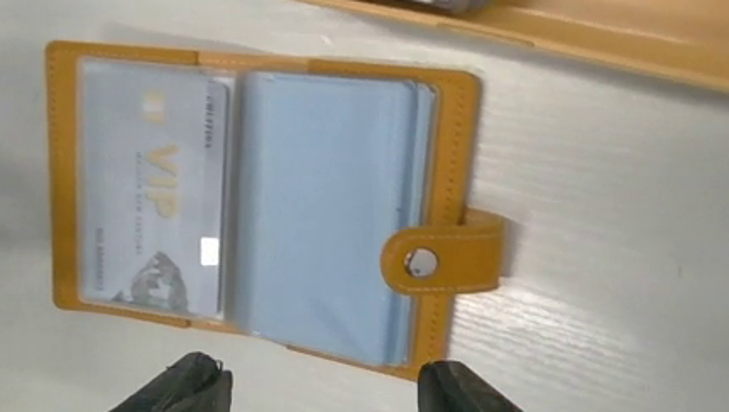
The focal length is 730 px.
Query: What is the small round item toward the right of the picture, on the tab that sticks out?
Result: It is a shiny metal snap button.
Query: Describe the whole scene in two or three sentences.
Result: An open mustard-yellow card holder with clear plastic sleeves lies on a pale surface, with a card marked VIP in its left side. Part of a tan object shows along the top right edge, and two dark gripper fingers reach in from the bottom.
Query: How far away does the snap strap at x=442, y=259 sit from the point where this was shot? No need to be exact.
Result: 22 centimeters
Query: Estimate the camera's range to the point at x=670, y=48. No need to be exact.
Result: 21 centimeters
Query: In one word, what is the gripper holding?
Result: Nothing
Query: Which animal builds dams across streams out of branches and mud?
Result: The beaver builds dams from branches and mud.
